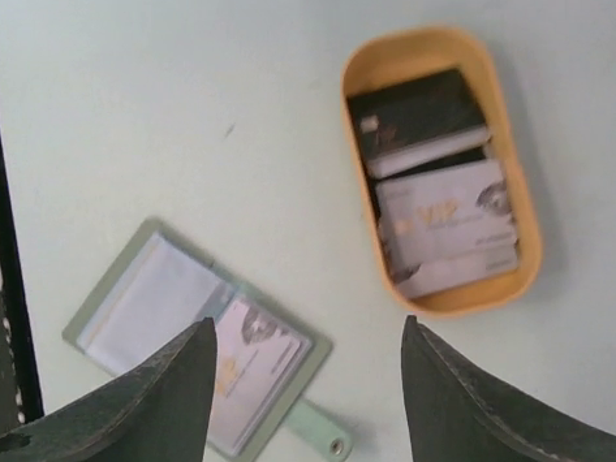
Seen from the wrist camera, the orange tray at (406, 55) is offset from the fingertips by seven centimetres to the right.
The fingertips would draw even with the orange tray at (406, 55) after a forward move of twenty-eight centimetres.
